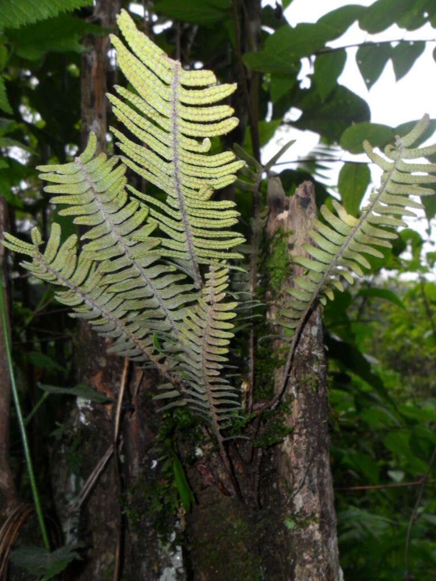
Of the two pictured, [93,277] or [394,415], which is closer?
[93,277]

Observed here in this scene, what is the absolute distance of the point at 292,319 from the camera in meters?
0.63

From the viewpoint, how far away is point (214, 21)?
3.36ft

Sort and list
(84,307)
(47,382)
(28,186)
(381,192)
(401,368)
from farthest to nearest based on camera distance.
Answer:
(401,368) → (28,186) → (47,382) → (84,307) → (381,192)

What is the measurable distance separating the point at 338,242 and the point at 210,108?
19 centimetres

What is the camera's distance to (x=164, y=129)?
14.1 inches

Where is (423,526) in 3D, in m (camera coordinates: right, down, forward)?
(0.77, 0.89, 1.79)

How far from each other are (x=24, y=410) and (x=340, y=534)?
123cm

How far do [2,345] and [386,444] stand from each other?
1.03 m

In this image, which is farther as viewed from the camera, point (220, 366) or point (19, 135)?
point (19, 135)

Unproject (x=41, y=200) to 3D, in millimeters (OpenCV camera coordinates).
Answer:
(-544, -279, 1468)

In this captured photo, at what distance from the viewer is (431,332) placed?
11.4 ft

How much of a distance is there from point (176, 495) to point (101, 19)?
2.88ft

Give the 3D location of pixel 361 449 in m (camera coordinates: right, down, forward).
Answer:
(0.74, 0.82, 2.46)

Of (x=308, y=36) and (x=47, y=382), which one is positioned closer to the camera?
(x=308, y=36)

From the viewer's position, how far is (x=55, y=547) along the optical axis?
73cm

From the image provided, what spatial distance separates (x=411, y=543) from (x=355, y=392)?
0.67 metres

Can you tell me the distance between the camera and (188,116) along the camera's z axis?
341 millimetres

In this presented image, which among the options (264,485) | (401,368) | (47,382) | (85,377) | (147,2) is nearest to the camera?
(264,485)

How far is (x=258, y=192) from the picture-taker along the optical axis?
591mm

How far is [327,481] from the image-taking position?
23.8 inches

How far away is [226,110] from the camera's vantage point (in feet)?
1.10

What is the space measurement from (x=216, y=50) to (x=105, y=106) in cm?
68
